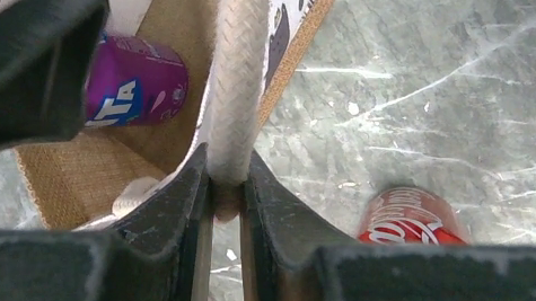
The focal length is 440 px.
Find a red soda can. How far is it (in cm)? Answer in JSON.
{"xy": [405, 214], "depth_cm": 20.9}
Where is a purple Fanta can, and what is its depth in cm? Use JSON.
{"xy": [139, 77], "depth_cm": 27.6}
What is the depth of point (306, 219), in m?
0.08
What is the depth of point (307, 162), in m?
0.31
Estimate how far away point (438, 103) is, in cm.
28.2
